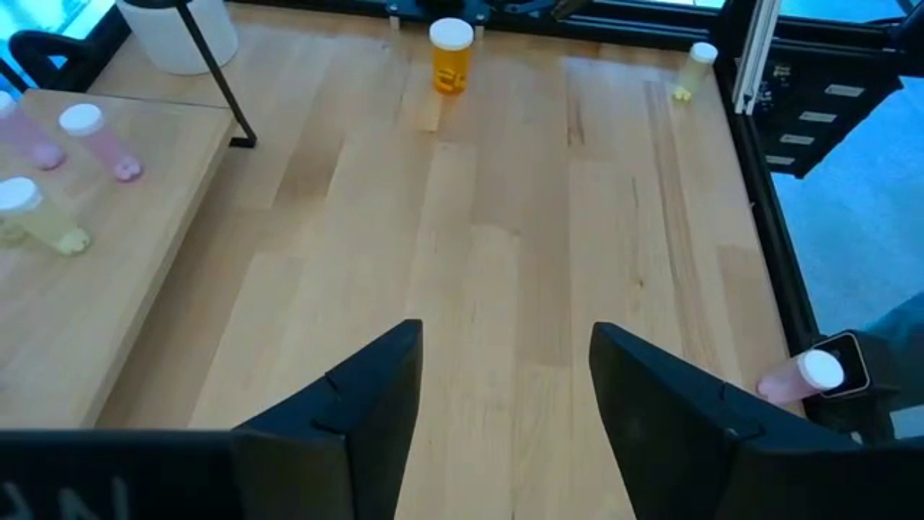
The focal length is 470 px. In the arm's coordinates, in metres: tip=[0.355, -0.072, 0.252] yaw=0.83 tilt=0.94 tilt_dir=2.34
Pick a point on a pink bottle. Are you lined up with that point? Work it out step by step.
Pink bottle: pixel (81, 122)
Where the gripper would land if lowered vertically: (453, 498)
Error right in the image ≈ -0.279 m
Error up in the image ≈ 0.227 m
Image right, in the arm's axes = (cos(yaw), sin(yaw)) = (cos(0.83), sin(0.83)) = (0.675, 0.738)
Image up, in the arm's axes = (-sin(yaw), cos(yaw)) = (-0.738, 0.675)
Move = error right * image right + error up * image up = -0.279 * (0.675, 0.738) + 0.227 * (-0.738, 0.675) = (-0.356, -0.053) m
Goal = tip + move = (0.355, -0.072) + (-0.356, -0.053) = (-0.001, -0.125) m
Distance to move = sqrt((-0.356)^2 + (-0.053)^2) = 0.360 m
Lined up (within 0.02 m)? 0.360 >= 0.02, so no
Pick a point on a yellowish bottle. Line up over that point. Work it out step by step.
Yellowish bottle: pixel (31, 210)
Where the gripper would land if lowered vertically: (453, 498)
Error right in the image ≈ -0.288 m
Error up in the image ≈ 0.154 m
Image right, in the arm's axes = (cos(yaw), sin(yaw)) = (cos(0.83), sin(0.83)) = (0.675, 0.738)
Image up, in the arm's axes = (-sin(yaw), cos(yaw)) = (-0.738, 0.675)
Move = error right * image right + error up * image up = -0.288 * (0.675, 0.738) + 0.154 * (-0.738, 0.675) = (-0.308, -0.109) m
Goal = tip + move = (0.355, -0.072) + (-0.308, -0.109) = (0.047, -0.181) m
Distance to move = sqrt((-0.308)^2 + (-0.109)^2) = 0.327 m
Lined up before moving (within 0.02 m)? 0.327 >= 0.02, so no
